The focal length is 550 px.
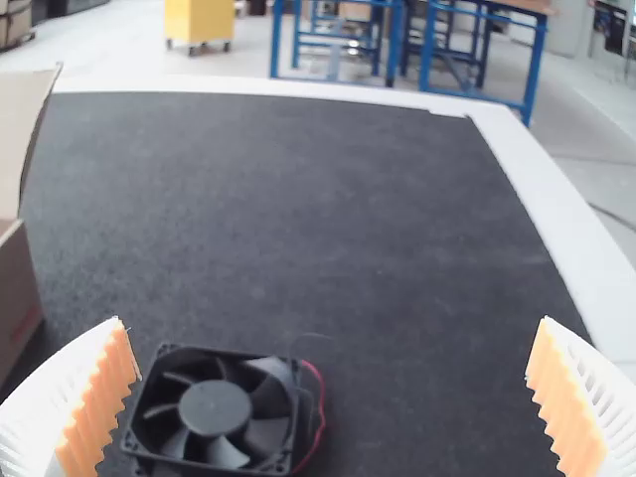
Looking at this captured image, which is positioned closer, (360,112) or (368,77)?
(360,112)

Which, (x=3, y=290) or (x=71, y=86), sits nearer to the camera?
(x=3, y=290)

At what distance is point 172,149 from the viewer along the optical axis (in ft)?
2.23

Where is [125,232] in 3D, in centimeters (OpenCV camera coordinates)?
(-19.1, -1.8, 49.5)

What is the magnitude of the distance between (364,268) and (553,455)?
0.790 feet

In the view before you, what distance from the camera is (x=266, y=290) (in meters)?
0.44

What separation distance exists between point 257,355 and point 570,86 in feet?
17.19

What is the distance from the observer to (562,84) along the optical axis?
4662 millimetres

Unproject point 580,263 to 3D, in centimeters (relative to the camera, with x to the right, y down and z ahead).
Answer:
(26.9, 1.4, 52.1)

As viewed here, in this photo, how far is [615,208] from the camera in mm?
2319

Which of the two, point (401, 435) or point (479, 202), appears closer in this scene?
point (401, 435)

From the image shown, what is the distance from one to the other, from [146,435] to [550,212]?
0.53 m

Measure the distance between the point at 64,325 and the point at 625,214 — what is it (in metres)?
2.54

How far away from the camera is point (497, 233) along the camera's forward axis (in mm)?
560

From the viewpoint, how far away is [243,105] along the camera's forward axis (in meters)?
0.86

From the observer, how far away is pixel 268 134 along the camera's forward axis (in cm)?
74.7

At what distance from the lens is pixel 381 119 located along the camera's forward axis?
84.9cm
